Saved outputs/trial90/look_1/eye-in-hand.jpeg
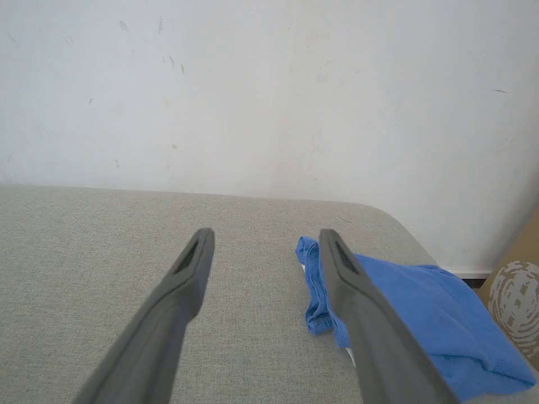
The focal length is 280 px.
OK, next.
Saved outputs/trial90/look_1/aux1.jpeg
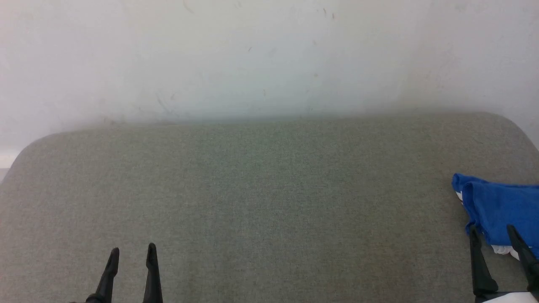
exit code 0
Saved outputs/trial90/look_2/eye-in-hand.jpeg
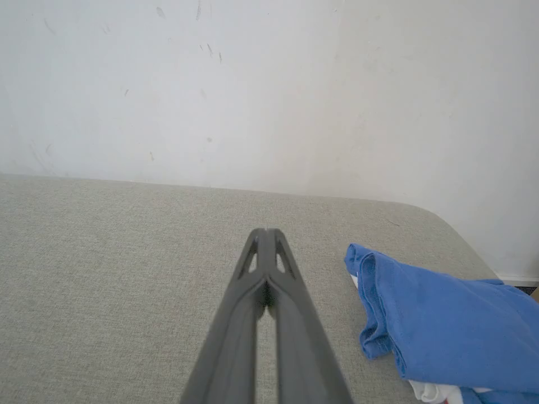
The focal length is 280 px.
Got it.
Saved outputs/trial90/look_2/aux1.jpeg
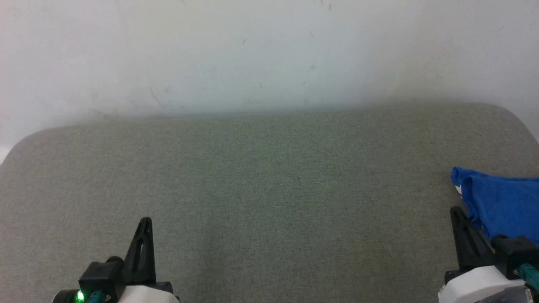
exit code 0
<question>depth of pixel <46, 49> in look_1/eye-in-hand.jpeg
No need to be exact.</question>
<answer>473 mm</answer>
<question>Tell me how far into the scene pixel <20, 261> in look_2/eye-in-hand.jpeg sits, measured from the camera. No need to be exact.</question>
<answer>279 mm</answer>
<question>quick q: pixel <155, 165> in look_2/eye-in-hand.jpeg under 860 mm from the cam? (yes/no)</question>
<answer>Yes</answer>
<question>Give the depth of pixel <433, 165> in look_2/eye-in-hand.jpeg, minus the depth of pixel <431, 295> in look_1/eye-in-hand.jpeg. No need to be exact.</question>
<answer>305 mm</answer>
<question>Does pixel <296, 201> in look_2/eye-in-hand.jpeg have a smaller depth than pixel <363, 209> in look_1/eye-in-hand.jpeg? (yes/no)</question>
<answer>Yes</answer>
